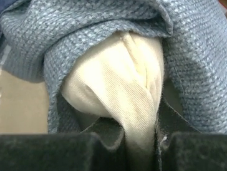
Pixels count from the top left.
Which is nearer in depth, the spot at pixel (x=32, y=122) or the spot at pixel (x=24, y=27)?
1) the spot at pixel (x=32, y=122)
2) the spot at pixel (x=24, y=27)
2
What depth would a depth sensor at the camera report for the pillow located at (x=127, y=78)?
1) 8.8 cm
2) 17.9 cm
1
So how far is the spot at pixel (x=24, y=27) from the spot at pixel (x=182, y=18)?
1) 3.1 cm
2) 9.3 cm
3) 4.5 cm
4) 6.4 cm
4
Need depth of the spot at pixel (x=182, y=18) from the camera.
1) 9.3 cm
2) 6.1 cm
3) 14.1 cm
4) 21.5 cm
1
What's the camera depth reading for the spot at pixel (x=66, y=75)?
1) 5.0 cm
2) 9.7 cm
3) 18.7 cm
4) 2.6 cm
2
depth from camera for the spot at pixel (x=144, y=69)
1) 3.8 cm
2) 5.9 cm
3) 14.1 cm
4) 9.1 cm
4
